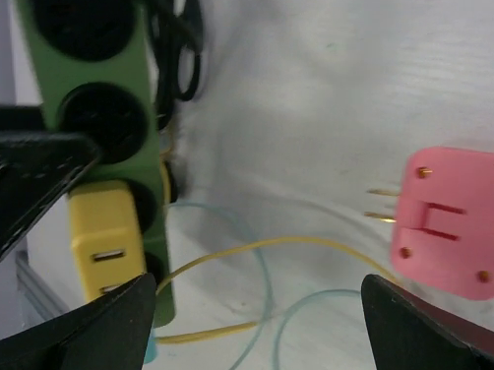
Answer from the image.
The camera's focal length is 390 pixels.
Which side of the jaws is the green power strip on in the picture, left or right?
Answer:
Left
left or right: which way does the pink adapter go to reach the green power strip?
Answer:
Left
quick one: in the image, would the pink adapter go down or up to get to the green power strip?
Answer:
Up
